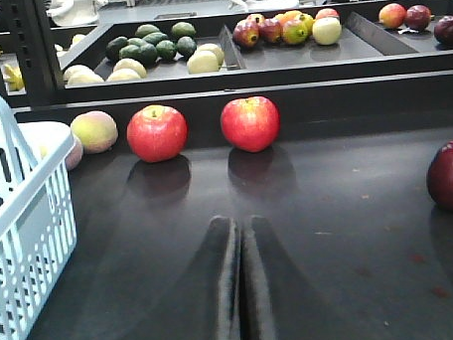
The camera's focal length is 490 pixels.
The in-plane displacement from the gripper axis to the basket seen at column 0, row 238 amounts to 0.18 m to the left and 0.15 m down.
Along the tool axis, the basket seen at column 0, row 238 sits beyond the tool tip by 0.24 m.
